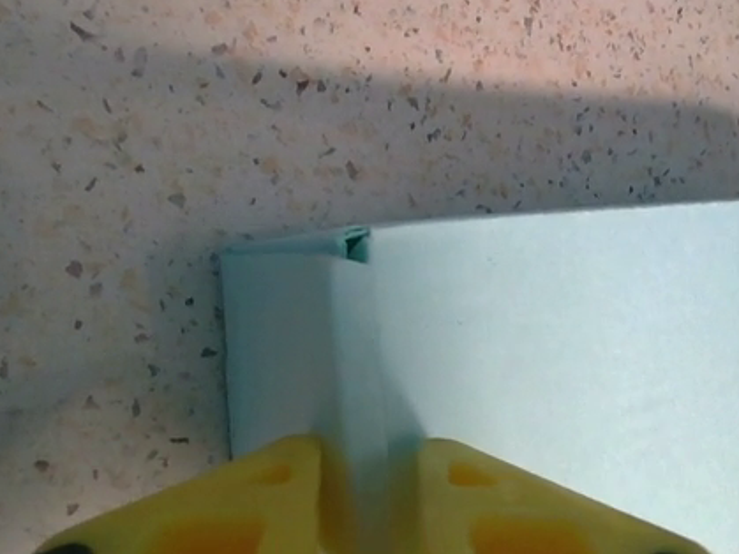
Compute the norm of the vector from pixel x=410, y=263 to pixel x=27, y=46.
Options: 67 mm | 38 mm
67 mm
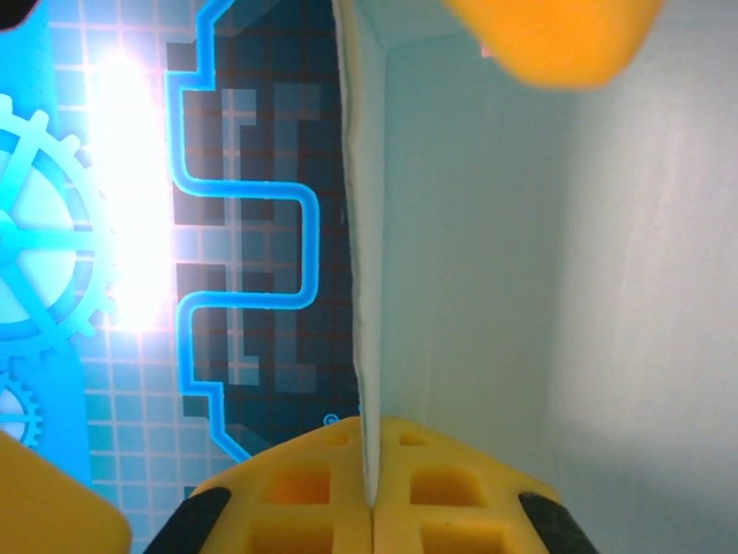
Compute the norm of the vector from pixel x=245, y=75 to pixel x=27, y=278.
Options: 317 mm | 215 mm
317 mm
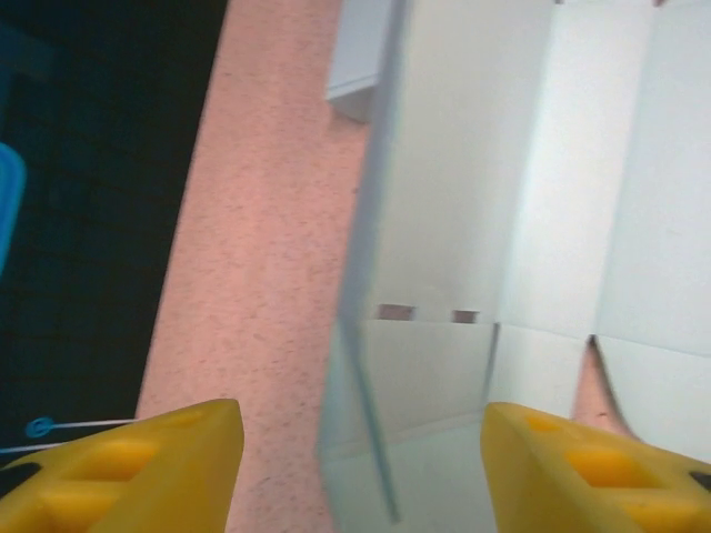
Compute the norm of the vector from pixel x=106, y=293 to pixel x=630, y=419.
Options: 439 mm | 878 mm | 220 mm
439 mm
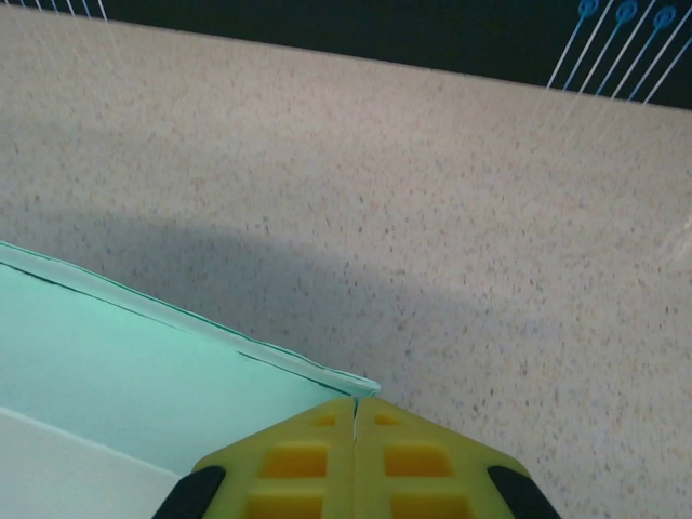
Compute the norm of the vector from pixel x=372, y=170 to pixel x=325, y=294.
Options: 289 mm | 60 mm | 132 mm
132 mm
